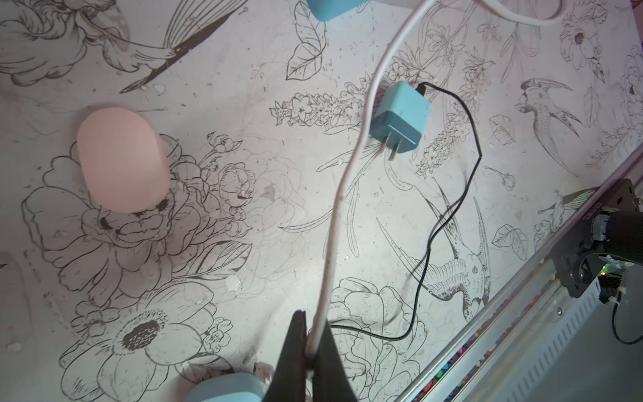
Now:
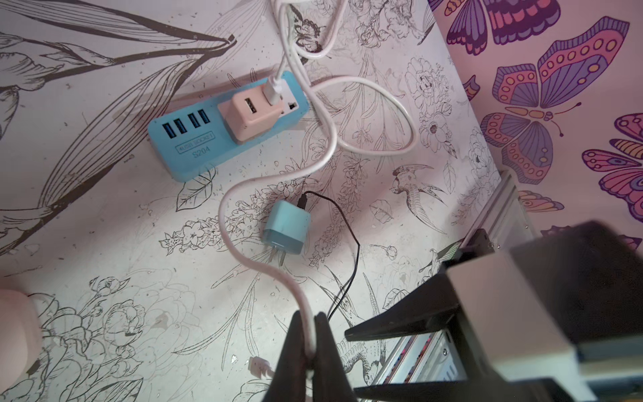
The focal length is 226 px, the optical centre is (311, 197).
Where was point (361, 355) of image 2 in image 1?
[463, 287]
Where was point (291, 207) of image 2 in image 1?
[412, 90]
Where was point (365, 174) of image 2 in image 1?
[488, 79]
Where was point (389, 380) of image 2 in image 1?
[489, 323]
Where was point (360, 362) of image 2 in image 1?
[460, 294]
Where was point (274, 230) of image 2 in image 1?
[392, 112]
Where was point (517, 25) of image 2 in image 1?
out of view
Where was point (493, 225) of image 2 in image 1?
[640, 178]
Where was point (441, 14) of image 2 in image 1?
out of view
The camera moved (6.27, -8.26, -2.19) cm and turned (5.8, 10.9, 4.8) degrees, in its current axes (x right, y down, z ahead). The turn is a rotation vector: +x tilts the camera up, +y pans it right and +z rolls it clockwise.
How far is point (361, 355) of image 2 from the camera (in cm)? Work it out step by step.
Match in image 1: (463, 287)
Lens distortion: small, but non-square pixels can throw off triangulation
Depth by eye: about 29.1 cm
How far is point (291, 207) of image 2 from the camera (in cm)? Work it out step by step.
Match in image 1: (412, 90)
Lens distortion: small, but non-square pixels can throw off triangulation
Depth by eye: about 24.2 cm
